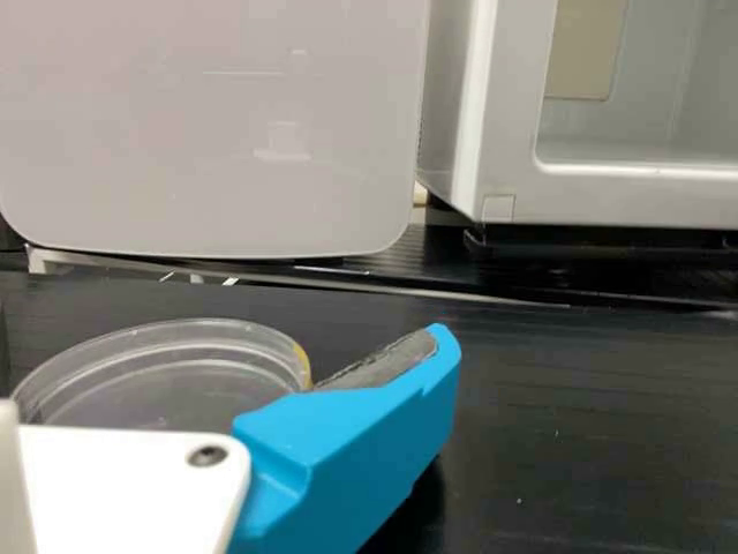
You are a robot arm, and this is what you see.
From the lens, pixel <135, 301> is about 283 mm away.
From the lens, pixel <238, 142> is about 324 mm away.
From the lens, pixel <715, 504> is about 155 mm away.
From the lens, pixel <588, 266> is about 331 mm away.
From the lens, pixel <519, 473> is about 165 mm away.
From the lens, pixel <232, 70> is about 308 mm away.
